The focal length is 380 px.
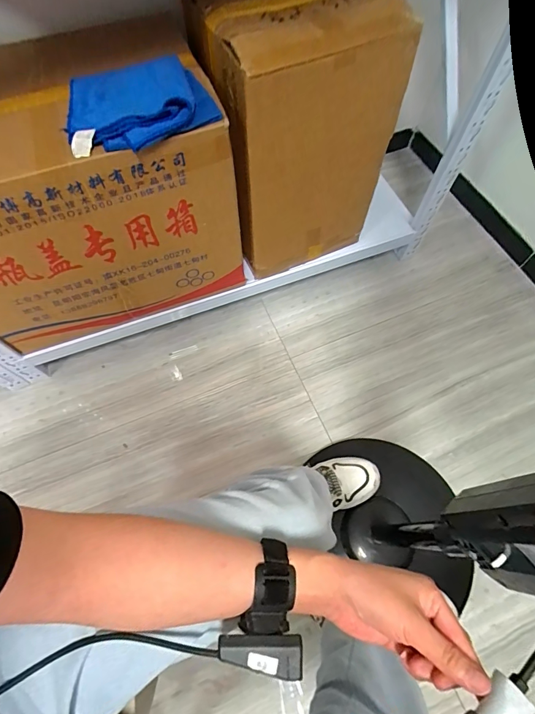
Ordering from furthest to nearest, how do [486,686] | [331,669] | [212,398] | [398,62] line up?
[212,398]
[398,62]
[331,669]
[486,686]

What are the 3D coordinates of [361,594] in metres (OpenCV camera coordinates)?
(0.078, 0.196, 0.328)

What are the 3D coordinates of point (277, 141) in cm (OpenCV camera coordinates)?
(1.8, -39.6, 67.3)

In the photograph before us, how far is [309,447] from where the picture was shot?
973 mm

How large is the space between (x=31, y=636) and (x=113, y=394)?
0.747 metres

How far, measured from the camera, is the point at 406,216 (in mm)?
1106

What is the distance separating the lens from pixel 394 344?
1.095 metres

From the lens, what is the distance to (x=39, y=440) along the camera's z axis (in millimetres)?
980

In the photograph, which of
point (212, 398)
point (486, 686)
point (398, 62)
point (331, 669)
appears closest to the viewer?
point (486, 686)

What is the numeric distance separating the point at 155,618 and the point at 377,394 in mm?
829

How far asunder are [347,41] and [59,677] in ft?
2.714

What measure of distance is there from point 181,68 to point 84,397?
0.811 meters

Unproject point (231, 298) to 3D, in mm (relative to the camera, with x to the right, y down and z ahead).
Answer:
(-98, -162, 1024)

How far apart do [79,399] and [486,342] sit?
1.150 meters

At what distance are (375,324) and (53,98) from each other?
920mm

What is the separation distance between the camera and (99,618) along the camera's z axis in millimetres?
298

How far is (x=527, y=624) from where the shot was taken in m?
0.831

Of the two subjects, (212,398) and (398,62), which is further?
(212,398)

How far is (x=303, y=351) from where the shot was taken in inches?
42.70

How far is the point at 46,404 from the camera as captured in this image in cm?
102.2

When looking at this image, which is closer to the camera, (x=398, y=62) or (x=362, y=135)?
(x=398, y=62)

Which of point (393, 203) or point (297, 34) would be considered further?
point (393, 203)

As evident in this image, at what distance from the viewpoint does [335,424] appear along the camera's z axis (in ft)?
3.274
